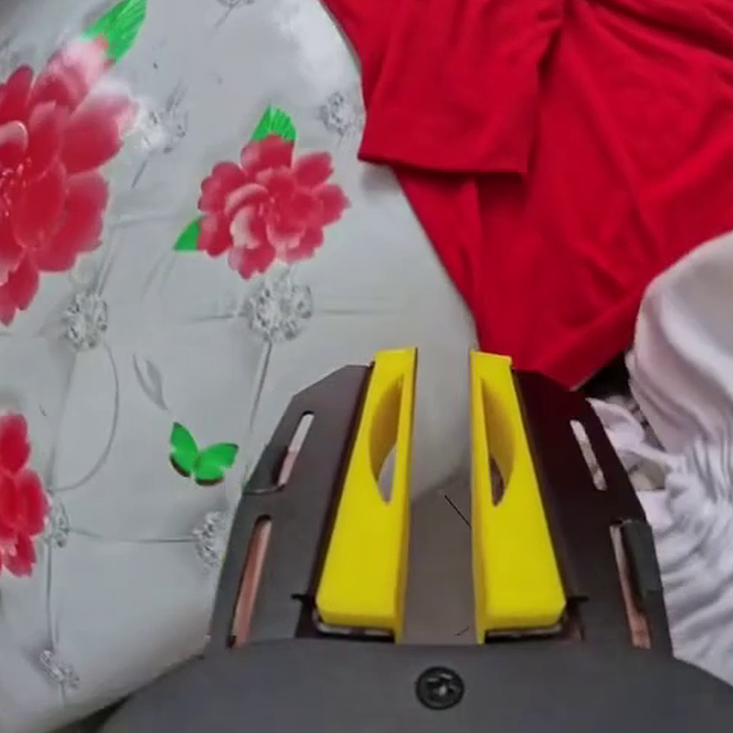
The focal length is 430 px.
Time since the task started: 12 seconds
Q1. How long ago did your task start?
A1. 12 seconds ago

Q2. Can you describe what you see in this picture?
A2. My gripper with its yellow fingers is over a pale floral-patterned surface, with a red garment and some white fabric lying nearby.

Q3. Compute the depth of the red long sleeve shirt located at (x=567, y=115) in camera coordinates.
A3. Around 20.0 cm.

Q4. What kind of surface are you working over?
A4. A pale surface with a printed pattern

Q5. is the flowered bedspread located at (x=95, y=252) further away than 52 cm from cam
A5. No.

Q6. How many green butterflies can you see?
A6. I can see one green butterfly.

